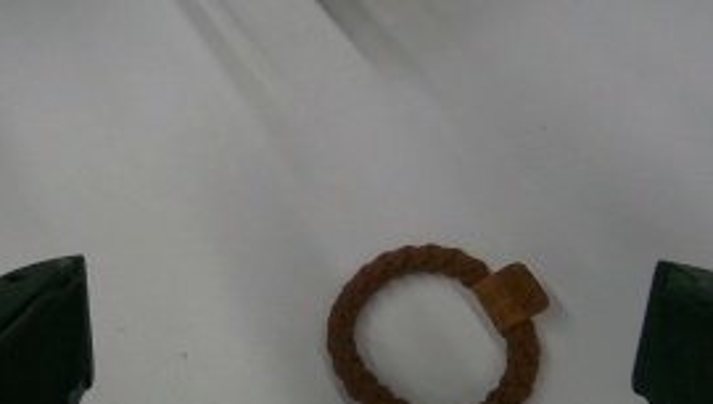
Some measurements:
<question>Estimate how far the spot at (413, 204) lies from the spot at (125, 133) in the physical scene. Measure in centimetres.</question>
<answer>10.4</answer>
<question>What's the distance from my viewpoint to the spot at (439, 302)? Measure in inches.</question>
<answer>6.4</answer>
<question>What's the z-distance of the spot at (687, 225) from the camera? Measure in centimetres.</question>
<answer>16.3</answer>
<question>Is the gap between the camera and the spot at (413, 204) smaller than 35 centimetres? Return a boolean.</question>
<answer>true</answer>
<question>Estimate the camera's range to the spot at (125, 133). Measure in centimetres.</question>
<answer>19.7</answer>
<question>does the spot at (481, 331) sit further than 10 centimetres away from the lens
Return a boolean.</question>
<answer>true</answer>
